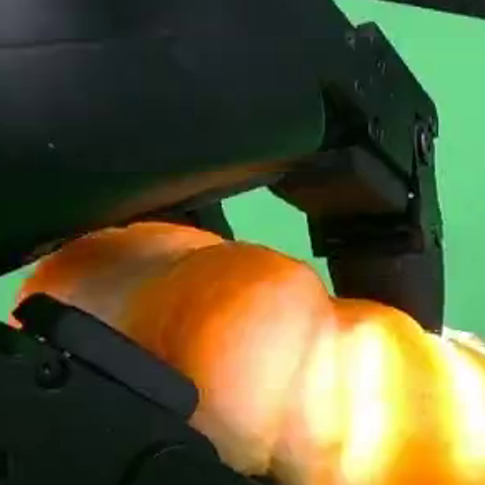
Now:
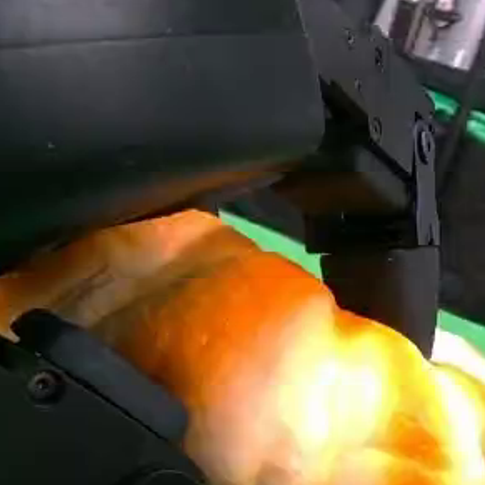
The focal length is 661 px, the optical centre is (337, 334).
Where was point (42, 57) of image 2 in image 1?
on the gripper
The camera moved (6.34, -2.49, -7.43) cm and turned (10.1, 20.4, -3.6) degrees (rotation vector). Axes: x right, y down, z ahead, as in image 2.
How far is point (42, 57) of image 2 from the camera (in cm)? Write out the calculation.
Same point in image 1: it moves with the camera, so can't triangulate
Depth by eye: about 6.0 cm
